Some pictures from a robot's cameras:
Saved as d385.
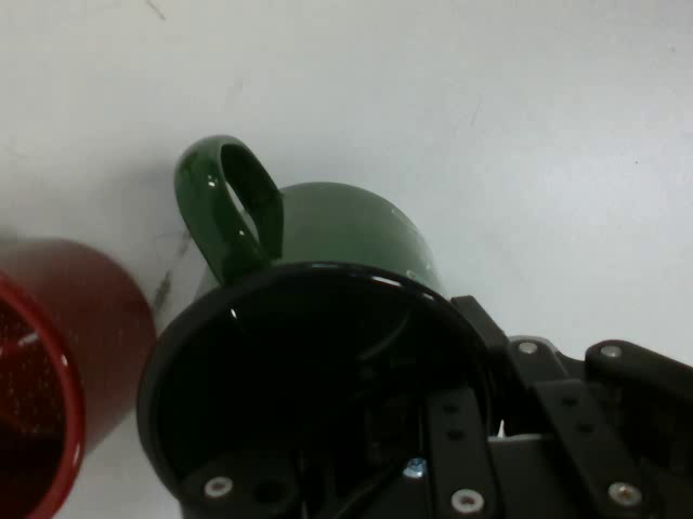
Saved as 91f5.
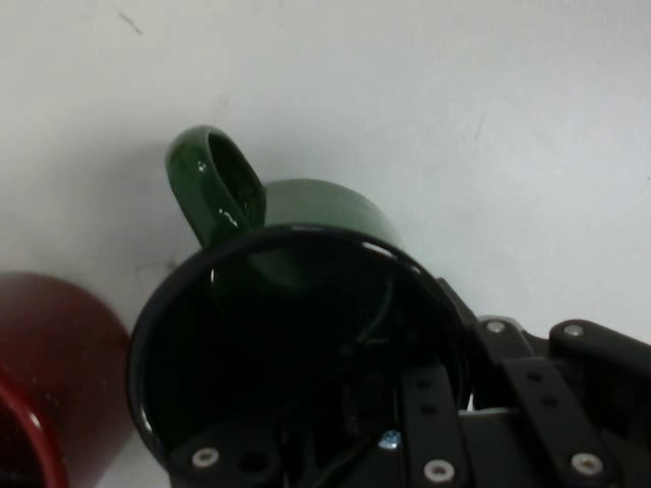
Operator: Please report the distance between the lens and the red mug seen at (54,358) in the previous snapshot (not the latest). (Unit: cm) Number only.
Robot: 19.5
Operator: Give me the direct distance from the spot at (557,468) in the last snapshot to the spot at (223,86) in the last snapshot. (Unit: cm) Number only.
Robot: 17.6
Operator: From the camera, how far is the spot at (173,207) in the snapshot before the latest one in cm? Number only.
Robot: 26.6
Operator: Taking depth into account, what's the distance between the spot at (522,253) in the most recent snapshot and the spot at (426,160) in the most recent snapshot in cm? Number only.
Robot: 5.1
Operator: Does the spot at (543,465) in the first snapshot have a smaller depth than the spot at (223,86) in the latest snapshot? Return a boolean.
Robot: true
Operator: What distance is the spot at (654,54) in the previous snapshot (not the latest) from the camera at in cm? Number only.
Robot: 25.6
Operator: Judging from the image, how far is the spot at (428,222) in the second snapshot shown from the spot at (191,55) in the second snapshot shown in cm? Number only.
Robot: 10.6
